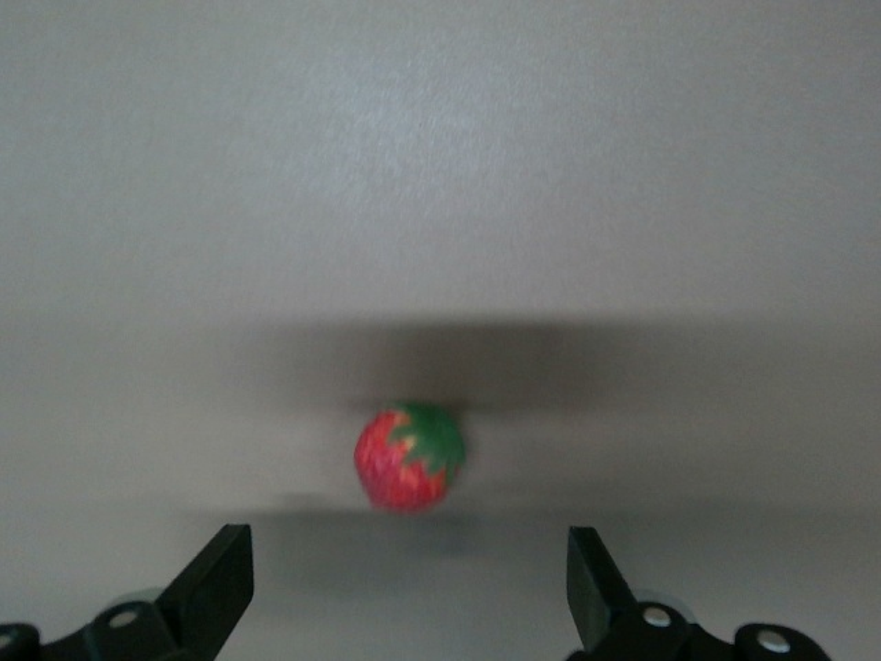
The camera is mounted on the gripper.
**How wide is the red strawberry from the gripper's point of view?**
approx. 0.032 m

